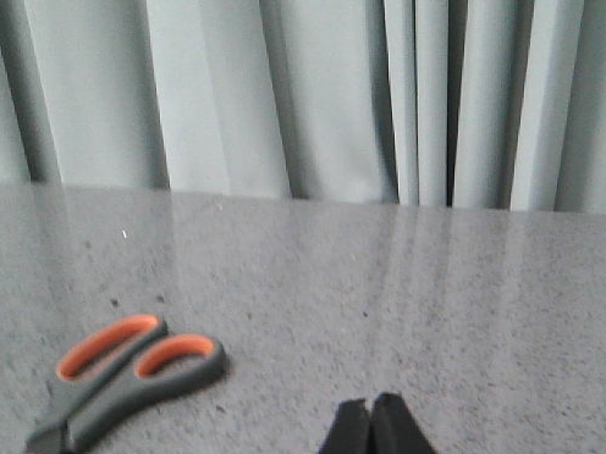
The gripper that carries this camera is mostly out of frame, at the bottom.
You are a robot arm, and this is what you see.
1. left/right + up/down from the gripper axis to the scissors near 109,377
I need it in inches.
4.9in left and 2.9in down
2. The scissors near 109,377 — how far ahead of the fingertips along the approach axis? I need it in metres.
0.157m
